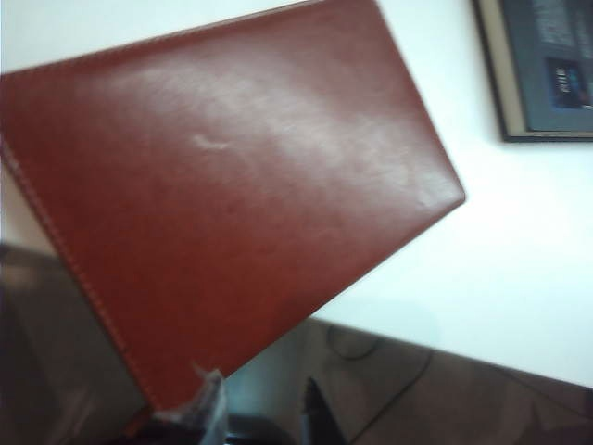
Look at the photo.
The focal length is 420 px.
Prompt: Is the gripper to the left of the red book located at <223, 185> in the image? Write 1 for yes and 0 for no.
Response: 0

